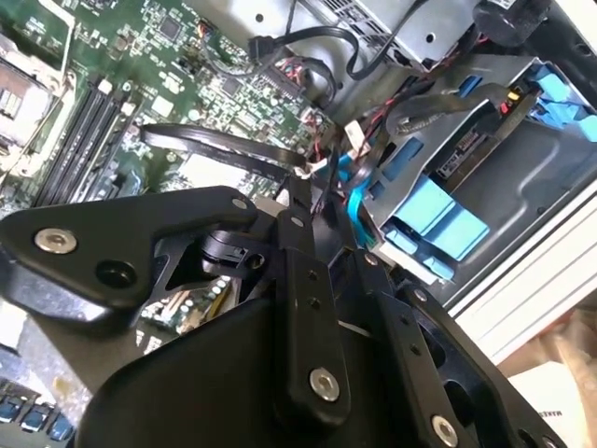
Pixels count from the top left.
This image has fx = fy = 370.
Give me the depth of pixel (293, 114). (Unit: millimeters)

About 305 mm

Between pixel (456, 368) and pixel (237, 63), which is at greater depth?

Pixel (237, 63)

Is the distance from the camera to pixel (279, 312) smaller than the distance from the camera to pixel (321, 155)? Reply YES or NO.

YES

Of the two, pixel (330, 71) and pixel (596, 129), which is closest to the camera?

Pixel (596, 129)

